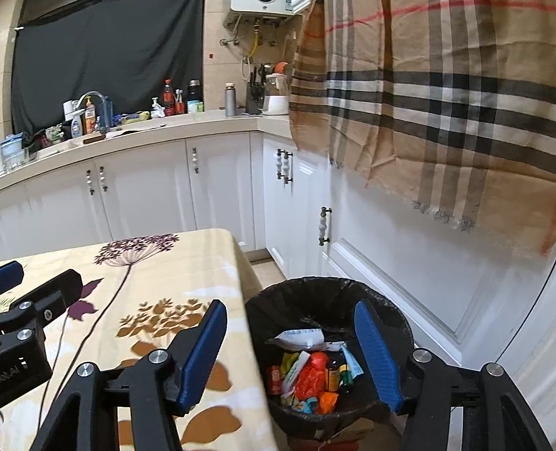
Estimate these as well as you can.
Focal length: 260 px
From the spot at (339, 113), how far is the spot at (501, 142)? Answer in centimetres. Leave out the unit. 34.6
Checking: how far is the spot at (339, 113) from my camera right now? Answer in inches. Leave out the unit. 19.7
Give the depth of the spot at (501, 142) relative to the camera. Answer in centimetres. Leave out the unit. 21.0
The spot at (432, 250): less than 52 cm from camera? Yes
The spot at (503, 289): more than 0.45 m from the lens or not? No
